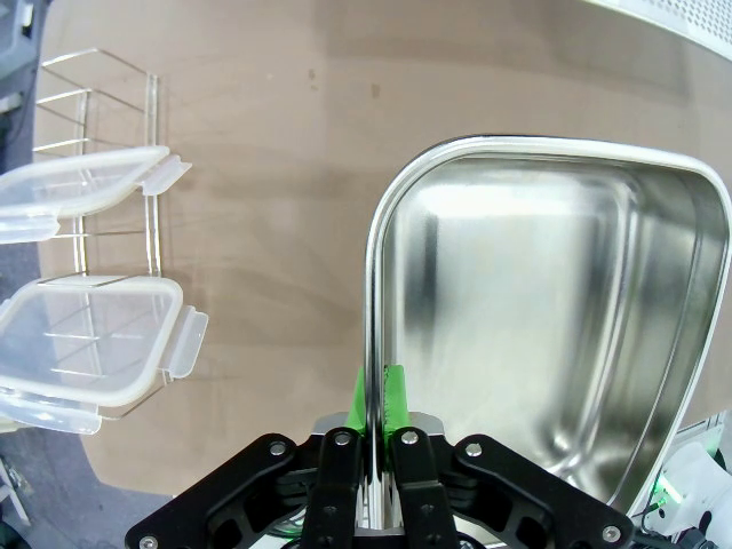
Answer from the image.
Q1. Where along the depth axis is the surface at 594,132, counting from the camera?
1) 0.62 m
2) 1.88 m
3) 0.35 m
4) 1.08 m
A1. 3

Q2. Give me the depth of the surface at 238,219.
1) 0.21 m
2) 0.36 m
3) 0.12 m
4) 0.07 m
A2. 2

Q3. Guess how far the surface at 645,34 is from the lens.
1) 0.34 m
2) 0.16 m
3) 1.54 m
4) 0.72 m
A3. 1

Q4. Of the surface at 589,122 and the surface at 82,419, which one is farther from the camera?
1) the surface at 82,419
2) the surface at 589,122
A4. 2

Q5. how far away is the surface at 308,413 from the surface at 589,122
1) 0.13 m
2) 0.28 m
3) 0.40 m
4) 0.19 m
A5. 3

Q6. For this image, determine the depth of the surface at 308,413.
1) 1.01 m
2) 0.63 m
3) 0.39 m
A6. 3

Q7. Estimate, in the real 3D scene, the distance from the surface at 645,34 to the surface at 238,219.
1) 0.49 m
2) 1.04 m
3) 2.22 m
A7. 1

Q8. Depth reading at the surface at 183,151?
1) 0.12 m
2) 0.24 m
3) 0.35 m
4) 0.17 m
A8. 3

